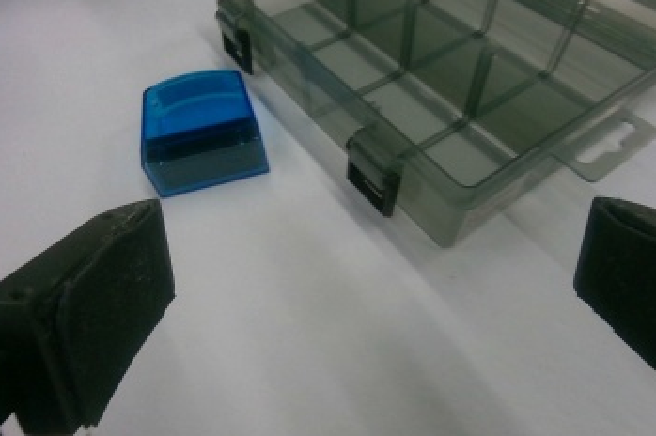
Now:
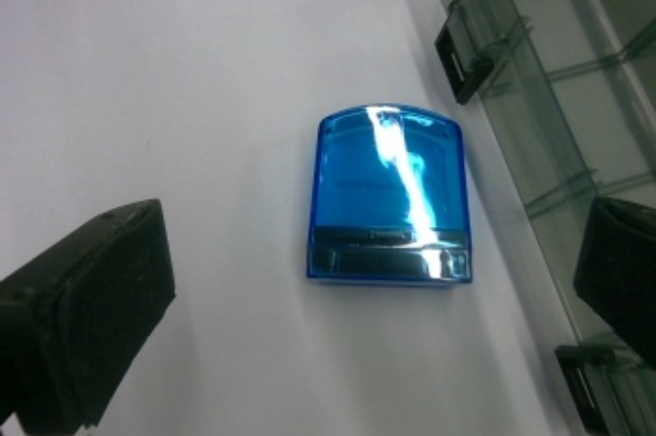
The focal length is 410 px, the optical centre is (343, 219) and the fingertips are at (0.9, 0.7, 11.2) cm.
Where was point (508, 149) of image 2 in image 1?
[293, 93]
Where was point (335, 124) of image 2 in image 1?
[152, 91]
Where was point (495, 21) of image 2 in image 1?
[235, 5]
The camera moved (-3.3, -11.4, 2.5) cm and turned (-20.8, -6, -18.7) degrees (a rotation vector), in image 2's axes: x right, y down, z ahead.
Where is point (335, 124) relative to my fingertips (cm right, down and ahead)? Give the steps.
Match in image 1: (152, 91)
Lens distortion: small
Without the rotation = (152, 91) rotated by (20.8, 6, 18.7) degrees = (250, -155)
Shift in y = -155 - 124 = -279 px
Pixels from centre = -155 - 219 = -374 px
Depth = (focal length · move down - pixels from centre · move ahead) / shift = (410 · (-11.4) - (-374) · 2.5) / (-279) = (-4674 - (-935)) / (-279) = -3739 / (-279) = 13.4 cm
Right of the camera = (x - centre x) · depth / focal length = (335 - 343) · 13.4 / 410 = -0.3 cm
Down from the camera = (y - centre y) · depth / focal length = (124 - 219) · 13.4 / 410 = -3.1 cm
Offset = (right, down, depth) - fingertips = (-0.3, -3.1, 13.4) - (0.9, 0.7, 11.2) = (-1.2, -3.8, 2.2) cm
If I closed now, would that point be between the fingertips? no
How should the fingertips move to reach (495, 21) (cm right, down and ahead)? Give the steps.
Match in image 1: (235, 5)
Lens distortion: small
Without the rotation = (235, 5) rotated by (20.8, 6, 18.7) degrees = (378, -261)
Shift in y = -261 - 21 = -282 px
Pixels from centre = -261 - 219 = -480 px
Depth = (focal length · move down - pixels from centre · move ahead) / shift = (410 · (-11.4) - (-480) · 2.5) / (-282) = (-4674 - (-1200)) / (-282) = -3474 / (-282) = 12.3 cm
Right of the camera = (x - centre x) · depth / focal length = (495 - 343) · 12.3 / 410 = 4.6 cm
Down from the camera = (y - centre y) · depth / focal length = (21 - 219) · 12.3 / 410 = -5.9 cm
Offset = (right, down, depth) - fingertips = (4.6, -5.9, 12.3) - (0.9, 0.7, 11.2) = (3.7, -6.6, 1.1) cm
If I closed now, would that point be between the fingertips? no
